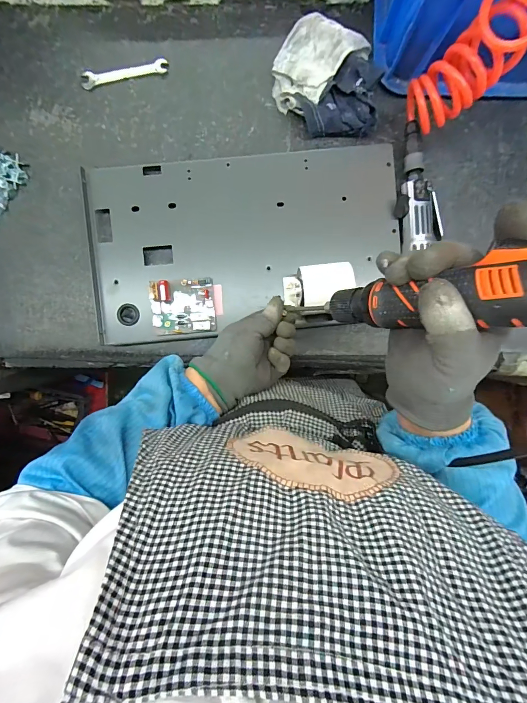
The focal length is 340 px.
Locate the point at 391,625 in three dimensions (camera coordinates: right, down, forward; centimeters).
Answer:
(5.4, 11.6, 14.4)

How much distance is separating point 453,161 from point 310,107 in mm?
223

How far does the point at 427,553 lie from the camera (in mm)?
180

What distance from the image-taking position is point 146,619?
140mm

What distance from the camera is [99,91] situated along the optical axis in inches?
18.63

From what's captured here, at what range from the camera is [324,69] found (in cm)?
44.3

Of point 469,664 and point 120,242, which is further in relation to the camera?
point 120,242

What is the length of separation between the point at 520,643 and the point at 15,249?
24.41 inches

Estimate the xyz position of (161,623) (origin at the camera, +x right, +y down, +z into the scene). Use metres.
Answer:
(-0.042, 0.111, 0.139)

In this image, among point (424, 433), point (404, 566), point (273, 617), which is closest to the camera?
point (273, 617)

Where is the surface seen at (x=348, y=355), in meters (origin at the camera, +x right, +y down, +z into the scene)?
(0.121, 0.006, 0.485)

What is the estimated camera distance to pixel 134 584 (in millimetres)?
153

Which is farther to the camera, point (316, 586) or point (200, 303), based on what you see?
point (200, 303)

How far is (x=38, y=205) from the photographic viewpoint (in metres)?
0.472

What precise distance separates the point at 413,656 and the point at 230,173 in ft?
1.653

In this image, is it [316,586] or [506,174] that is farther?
[506,174]

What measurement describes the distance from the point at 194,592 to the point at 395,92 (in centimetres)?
61.7

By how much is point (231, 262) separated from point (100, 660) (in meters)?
0.418

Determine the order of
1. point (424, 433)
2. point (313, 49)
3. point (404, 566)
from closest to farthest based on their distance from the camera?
point (404, 566) < point (424, 433) < point (313, 49)

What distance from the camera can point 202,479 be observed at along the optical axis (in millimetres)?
199

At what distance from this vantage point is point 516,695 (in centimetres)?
13.8

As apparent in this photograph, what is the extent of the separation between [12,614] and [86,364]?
1.233ft

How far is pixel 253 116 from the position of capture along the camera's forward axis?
47.9 centimetres
